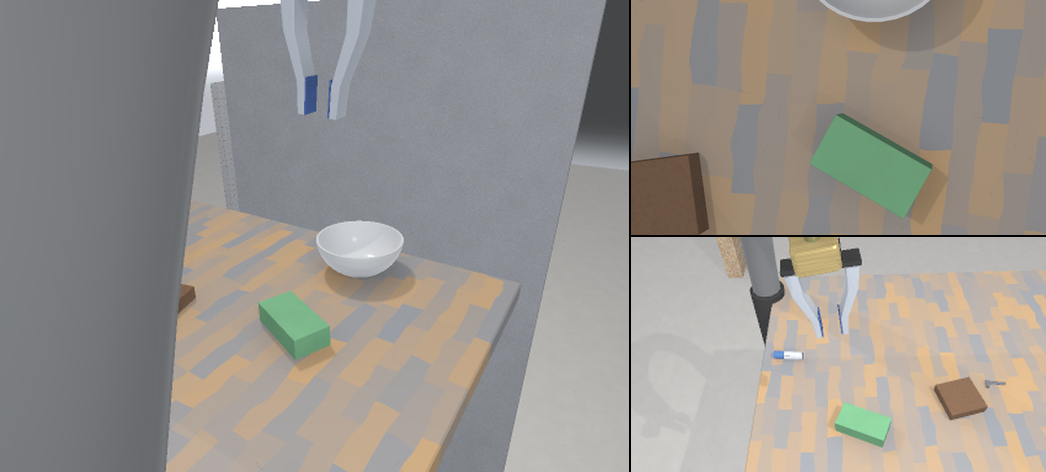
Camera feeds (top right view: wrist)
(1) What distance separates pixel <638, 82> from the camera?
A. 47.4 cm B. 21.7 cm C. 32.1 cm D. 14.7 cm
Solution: A
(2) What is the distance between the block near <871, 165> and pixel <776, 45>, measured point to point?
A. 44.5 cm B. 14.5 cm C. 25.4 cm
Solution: B
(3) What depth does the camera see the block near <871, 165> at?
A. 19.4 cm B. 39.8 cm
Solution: B
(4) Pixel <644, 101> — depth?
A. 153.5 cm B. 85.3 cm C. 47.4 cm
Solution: C
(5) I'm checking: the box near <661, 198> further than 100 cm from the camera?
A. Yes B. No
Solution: B
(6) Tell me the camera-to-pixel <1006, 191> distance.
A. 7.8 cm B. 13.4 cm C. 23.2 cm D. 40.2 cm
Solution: D
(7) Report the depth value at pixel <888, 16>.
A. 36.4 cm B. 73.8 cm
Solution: A
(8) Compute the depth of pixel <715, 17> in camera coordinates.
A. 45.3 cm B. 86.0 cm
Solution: A
